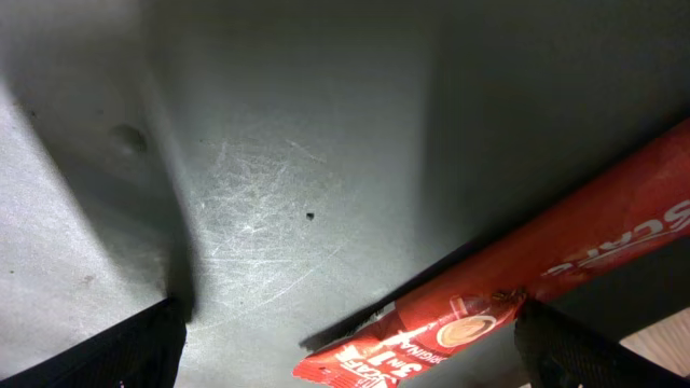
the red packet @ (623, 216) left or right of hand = right
